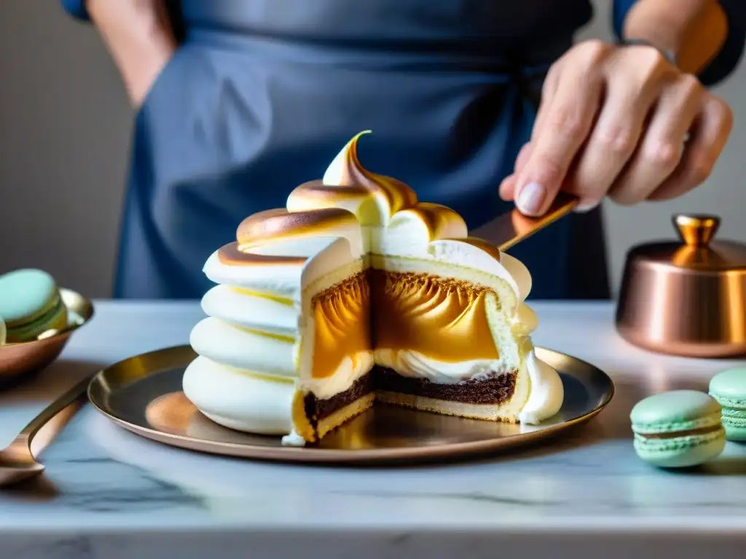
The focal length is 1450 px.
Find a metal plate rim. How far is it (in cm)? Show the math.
Pixel: (337, 453)
Edges: (95, 408), (594, 415)
Size in pixels = sqrt((594 - 95)^2 + (415 - 408)^2) = 499 px
Real size ≈ 23.2 cm
Distance = focal length * real size / size in pixels = 1450 * 23.2 / 499 = 67.4 cm
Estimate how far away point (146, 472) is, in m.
0.668
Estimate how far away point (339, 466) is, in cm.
67.5
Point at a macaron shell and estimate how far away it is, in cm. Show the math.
Pixel: (674, 410)
Edges: (629, 416), (719, 404)
Size in pixels = sqrt((719 - 629)^2 + (416 - 404)^2) = 91 px
Real size ≈ 4.2 cm
Distance = focal length * real size / size in pixels = 1450 * 4.2 / 91 = 66.9 cm
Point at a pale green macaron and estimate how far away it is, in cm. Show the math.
Pixel: (678, 429)
Edges: (631, 429), (724, 429)
Size in pixels = 724 - 631 = 93 px
Real size ≈ 4.2 cm
Distance = focal length * real size / size in pixels = 1450 * 4.2 / 93 = 65.5 cm
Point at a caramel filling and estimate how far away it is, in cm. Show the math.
Pixel: (400, 319)
Edges: (315, 320), (487, 317)
Size in pixels = sqrt((487 - 315)^2 + (320 - 317)^2) = 172 px
Real size ≈ 9.1 cm
Distance = focal length * real size / size in pixels = 1450 * 9.1 / 172 = 76.7 cm
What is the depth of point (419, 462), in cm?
67.7
